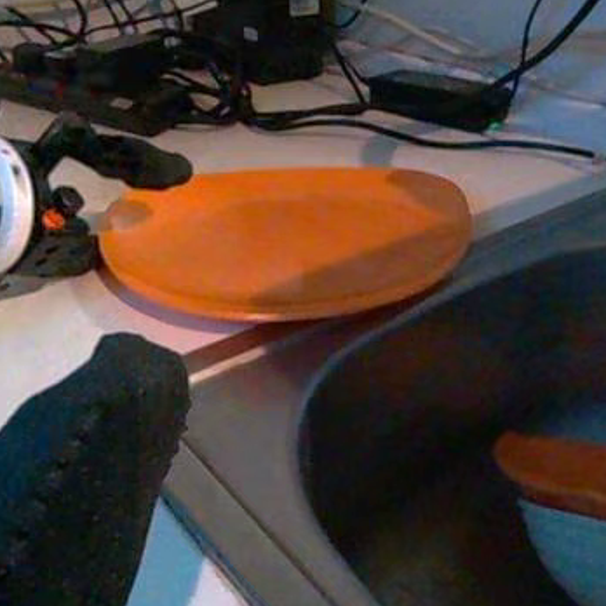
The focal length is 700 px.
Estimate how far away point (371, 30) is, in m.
0.776
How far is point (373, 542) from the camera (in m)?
0.426
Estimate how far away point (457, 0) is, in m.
0.670
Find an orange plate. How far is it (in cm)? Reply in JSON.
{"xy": [270, 244], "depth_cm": 43.6}
